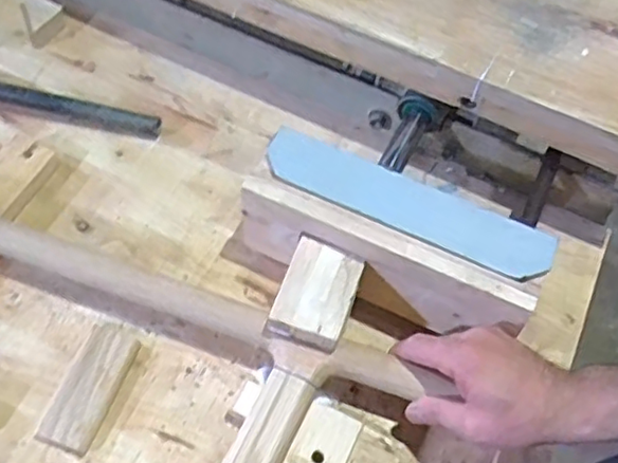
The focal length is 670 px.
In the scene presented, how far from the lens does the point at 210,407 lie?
56.9 cm

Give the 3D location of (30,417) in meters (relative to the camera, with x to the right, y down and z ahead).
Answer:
(-0.231, 0.154, 0.559)

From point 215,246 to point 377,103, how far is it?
23.2 cm

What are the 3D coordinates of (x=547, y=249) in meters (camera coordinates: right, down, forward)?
(0.192, 0.015, 0.530)

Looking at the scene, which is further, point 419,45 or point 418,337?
point 419,45

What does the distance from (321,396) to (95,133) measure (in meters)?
0.37

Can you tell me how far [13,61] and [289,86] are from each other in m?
0.31

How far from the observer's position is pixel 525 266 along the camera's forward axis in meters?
0.52

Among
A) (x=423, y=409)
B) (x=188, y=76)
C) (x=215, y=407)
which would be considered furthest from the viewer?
(x=188, y=76)

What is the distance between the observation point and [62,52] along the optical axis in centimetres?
77.4

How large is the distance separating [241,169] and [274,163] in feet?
0.46

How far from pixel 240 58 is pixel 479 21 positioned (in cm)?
27.2

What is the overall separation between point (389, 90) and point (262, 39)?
0.15m

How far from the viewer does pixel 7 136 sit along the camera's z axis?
2.288 ft

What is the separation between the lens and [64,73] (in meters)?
0.76

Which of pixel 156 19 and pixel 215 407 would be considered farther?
pixel 156 19

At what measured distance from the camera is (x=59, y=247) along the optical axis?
57.4cm

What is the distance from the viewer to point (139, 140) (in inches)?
27.74

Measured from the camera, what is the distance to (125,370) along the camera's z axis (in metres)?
0.58

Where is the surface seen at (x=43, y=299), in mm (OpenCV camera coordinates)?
(-239, 62, 609)

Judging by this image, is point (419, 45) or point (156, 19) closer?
point (419, 45)

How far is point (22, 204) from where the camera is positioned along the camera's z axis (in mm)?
655

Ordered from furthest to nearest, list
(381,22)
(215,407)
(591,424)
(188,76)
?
(188,76) > (381,22) > (215,407) > (591,424)
